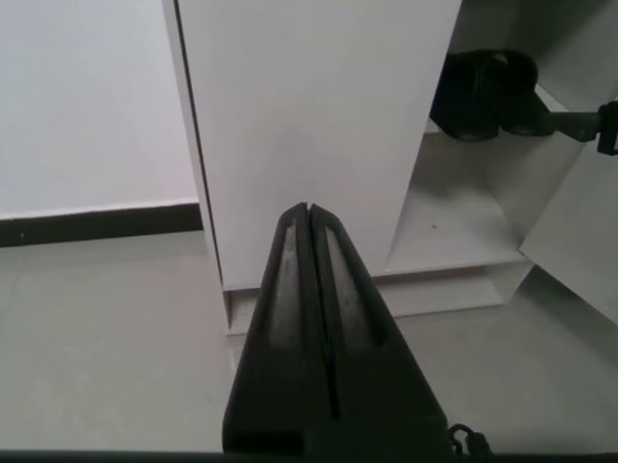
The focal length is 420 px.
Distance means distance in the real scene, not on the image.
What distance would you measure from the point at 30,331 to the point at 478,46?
806 millimetres

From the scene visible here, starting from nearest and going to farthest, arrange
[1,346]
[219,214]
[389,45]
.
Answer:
[389,45], [219,214], [1,346]

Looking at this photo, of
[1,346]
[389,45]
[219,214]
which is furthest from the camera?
[1,346]

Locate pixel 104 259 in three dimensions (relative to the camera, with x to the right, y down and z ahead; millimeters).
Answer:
(-356, 48, 707)

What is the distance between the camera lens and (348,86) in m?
0.384

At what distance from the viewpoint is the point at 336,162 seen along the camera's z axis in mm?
441

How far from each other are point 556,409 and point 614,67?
461 mm

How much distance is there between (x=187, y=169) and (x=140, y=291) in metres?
0.217

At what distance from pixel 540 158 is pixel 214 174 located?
1.478 ft

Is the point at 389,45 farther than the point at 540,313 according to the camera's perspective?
No

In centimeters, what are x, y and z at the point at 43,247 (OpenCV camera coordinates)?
(-47.3, 2.9, 71.2)

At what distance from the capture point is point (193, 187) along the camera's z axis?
0.704 m

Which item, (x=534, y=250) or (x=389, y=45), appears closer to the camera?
(x=389, y=45)

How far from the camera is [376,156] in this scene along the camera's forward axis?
447 millimetres

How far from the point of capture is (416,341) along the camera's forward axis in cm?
67.5

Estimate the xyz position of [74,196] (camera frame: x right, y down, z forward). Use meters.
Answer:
(-0.390, -0.059, 0.670)

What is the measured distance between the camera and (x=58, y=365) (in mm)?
596

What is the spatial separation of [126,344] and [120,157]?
0.956 feet

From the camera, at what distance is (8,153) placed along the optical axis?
1.978ft

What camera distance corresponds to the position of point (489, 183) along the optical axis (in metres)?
0.720

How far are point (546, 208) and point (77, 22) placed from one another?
65.9cm

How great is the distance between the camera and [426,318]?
706 millimetres

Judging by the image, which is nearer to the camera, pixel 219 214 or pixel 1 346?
pixel 219 214
